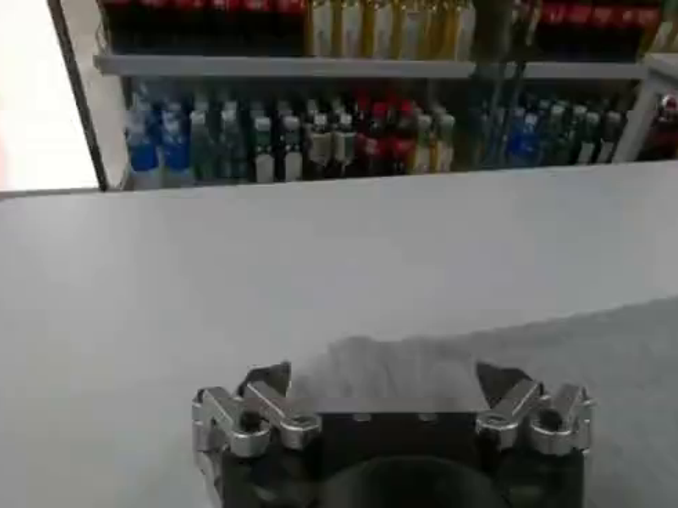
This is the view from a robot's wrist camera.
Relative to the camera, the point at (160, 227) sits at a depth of 33.5 cm.
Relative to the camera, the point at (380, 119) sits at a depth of 117.6 cm.
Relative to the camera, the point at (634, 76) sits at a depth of 119.6 cm.
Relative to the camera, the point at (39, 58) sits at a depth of 148.5 cm.
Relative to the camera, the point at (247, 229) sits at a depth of 33.7 cm.
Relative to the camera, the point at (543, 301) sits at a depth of 28.6 cm.
